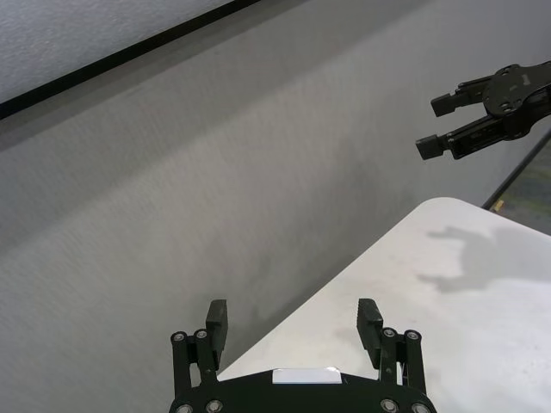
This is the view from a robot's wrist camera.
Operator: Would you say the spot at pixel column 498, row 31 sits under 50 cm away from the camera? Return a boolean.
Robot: False
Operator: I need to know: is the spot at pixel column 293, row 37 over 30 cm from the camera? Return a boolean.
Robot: True
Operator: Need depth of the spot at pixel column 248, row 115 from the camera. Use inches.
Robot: 18.9 in
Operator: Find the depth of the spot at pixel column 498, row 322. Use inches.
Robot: 17.4 in
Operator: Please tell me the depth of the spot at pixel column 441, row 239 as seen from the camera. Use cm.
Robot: 55.9 cm
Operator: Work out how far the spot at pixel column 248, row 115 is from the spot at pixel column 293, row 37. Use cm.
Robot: 12.7 cm
